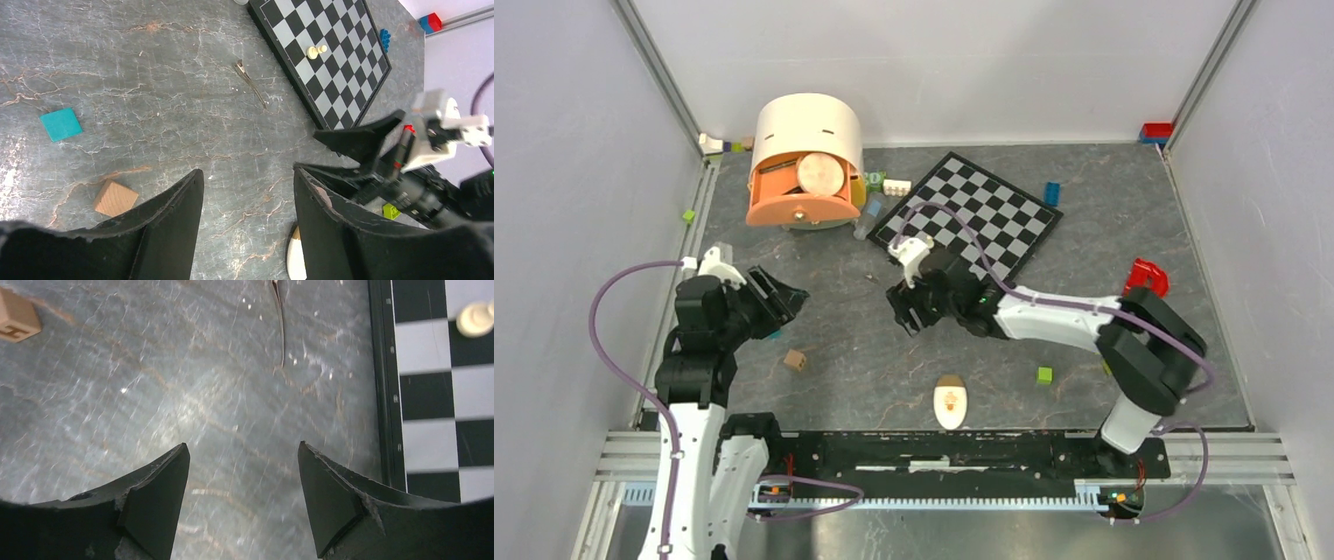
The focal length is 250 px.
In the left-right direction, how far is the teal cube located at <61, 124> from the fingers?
Left: 168 millimeters
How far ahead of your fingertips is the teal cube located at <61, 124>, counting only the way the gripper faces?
75 millimeters
